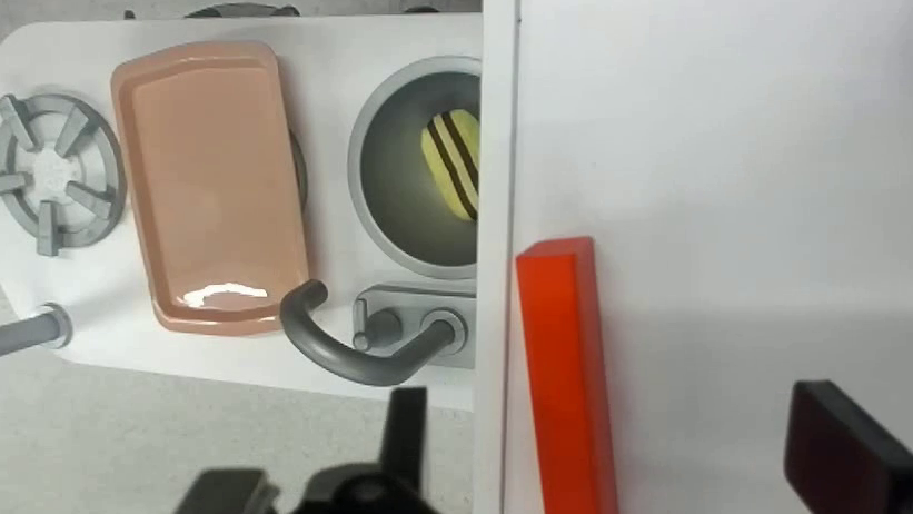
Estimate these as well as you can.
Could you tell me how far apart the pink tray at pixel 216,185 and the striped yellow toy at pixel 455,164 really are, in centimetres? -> I'd say 19.4 cm.
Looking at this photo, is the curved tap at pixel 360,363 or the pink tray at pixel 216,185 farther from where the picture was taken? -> That's the pink tray.
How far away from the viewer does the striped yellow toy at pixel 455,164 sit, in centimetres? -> Roughly 63.9 cm.
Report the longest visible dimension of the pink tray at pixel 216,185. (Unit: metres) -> 0.234 m, roughly.
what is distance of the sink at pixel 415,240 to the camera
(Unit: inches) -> About 25.5 in from the camera.
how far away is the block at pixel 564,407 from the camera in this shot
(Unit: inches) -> Estimated at 7.8 in.
